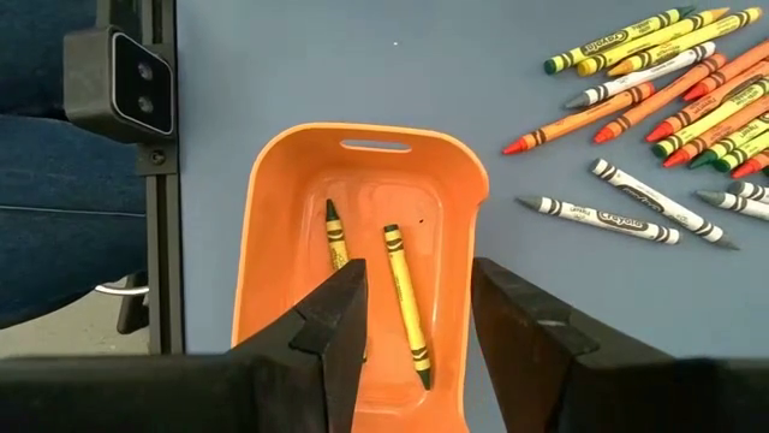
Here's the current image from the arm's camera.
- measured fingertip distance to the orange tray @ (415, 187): 5 inches
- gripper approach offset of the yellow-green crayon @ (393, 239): 4 inches
